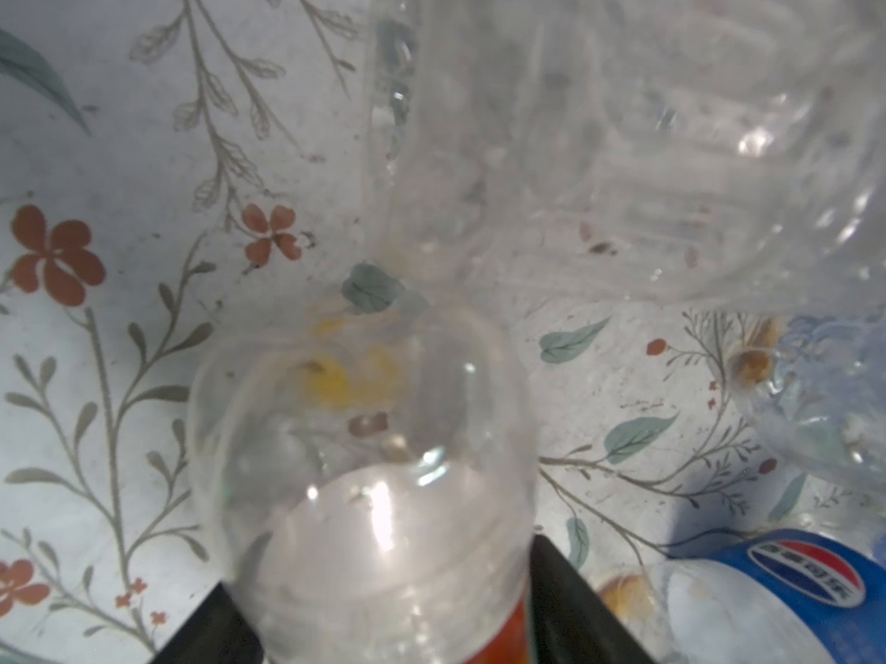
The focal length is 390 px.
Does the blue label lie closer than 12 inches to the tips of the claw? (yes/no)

yes

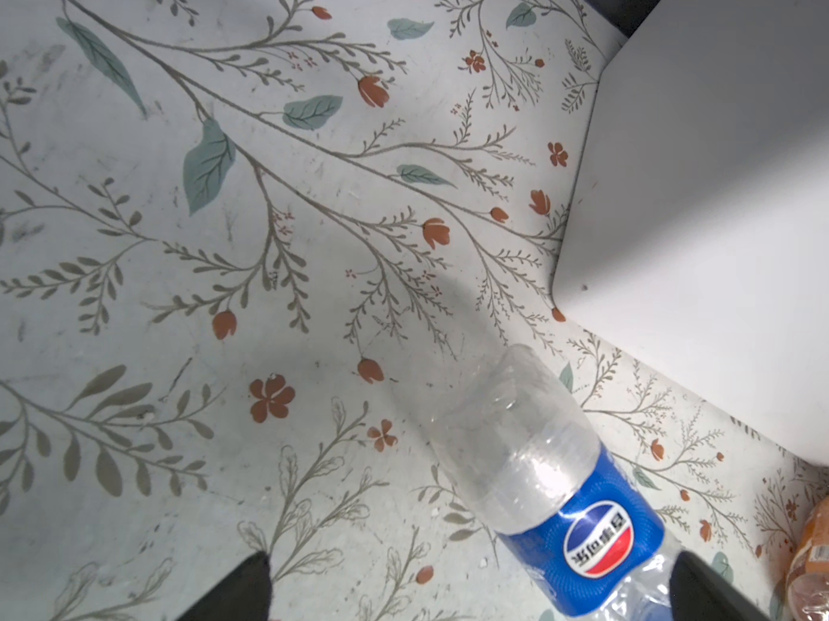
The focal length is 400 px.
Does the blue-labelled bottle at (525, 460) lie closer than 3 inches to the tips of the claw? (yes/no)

yes

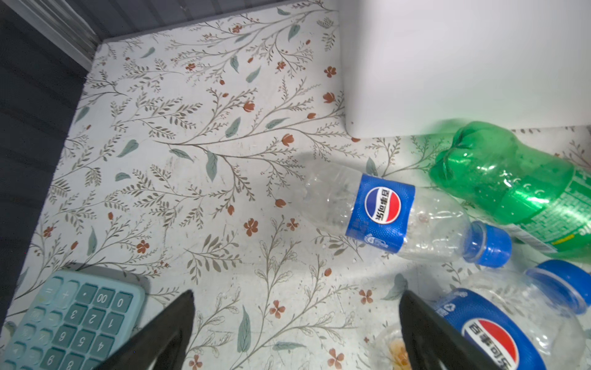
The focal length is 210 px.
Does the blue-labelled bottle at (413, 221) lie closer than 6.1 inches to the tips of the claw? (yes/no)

yes

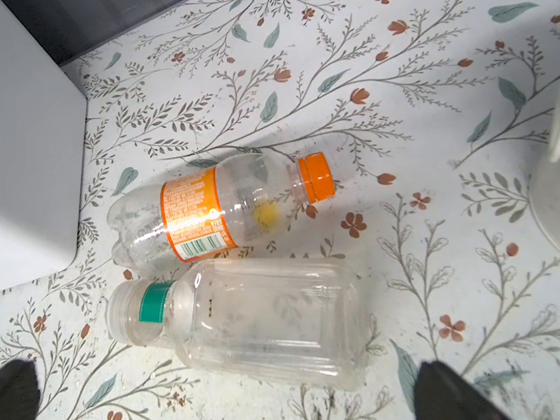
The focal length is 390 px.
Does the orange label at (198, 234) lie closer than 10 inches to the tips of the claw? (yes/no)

yes

